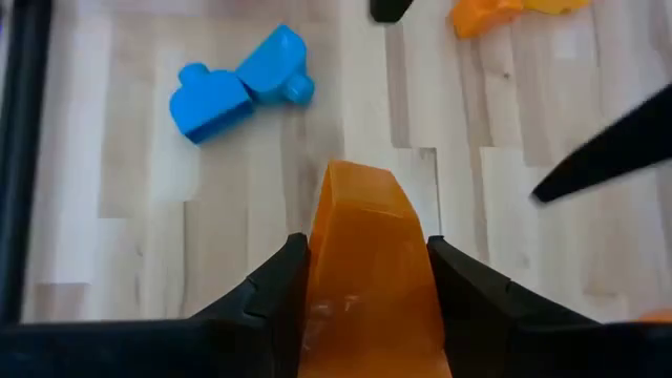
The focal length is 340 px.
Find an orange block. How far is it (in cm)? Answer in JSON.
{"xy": [477, 15], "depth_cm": 30.8}
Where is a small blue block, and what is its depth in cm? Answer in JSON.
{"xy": [211, 103], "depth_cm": 28.4}
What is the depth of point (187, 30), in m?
0.324
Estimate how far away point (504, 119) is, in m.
0.333
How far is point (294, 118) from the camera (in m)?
0.319
